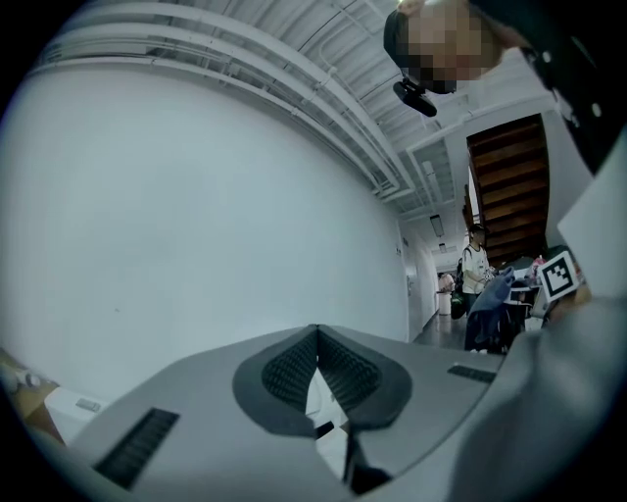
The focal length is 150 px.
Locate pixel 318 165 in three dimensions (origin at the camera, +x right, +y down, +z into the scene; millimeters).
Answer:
(44, -766, 1195)

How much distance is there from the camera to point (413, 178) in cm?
181.8

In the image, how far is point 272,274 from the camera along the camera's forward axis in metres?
0.723

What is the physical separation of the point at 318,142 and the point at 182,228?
1425 millimetres

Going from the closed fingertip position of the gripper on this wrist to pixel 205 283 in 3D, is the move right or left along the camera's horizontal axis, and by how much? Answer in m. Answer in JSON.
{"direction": "left", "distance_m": 0.444}

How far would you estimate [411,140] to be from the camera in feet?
4.373

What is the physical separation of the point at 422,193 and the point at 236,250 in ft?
9.163

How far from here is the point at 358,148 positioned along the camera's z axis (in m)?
1.538

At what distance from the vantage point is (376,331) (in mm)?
1242

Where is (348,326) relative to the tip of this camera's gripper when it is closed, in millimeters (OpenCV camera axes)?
(242, 492, 886)

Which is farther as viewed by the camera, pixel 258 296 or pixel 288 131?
pixel 288 131

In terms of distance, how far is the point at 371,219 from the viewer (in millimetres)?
1641

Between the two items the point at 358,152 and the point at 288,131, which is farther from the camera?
the point at 358,152

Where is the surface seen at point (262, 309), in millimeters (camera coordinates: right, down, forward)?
(-241, 267, 644)

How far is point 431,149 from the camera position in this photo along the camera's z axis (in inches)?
53.31

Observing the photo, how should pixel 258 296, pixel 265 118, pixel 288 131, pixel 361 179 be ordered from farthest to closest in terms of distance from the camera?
1. pixel 361 179
2. pixel 288 131
3. pixel 265 118
4. pixel 258 296

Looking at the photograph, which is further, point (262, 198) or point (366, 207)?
point (366, 207)

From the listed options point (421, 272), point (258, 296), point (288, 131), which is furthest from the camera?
point (421, 272)

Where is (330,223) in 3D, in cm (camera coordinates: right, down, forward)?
(12.8, -22.2, 111.5)

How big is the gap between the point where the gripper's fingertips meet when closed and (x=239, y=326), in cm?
61.5

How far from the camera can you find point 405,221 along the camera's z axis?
276.5 centimetres

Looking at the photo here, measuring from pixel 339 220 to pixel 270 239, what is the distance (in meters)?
0.652

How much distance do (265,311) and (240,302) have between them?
4.89 inches

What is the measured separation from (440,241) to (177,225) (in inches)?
208.99

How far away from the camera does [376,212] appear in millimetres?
1804

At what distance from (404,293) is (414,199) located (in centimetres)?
163.6

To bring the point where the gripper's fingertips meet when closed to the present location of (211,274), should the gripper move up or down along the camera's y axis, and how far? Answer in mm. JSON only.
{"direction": "down", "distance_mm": 37}
